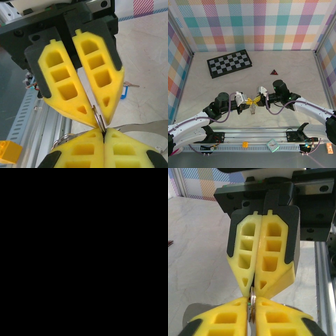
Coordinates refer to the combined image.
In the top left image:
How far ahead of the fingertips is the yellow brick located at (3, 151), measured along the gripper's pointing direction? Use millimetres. About 100 mm, forward only.
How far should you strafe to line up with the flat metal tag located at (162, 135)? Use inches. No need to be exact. Should be 4 in to the right.
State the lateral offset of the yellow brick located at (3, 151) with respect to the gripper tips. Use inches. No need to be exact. 7 in to the left or so.
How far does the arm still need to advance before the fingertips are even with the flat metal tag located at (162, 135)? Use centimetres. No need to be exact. Approximately 12 cm.
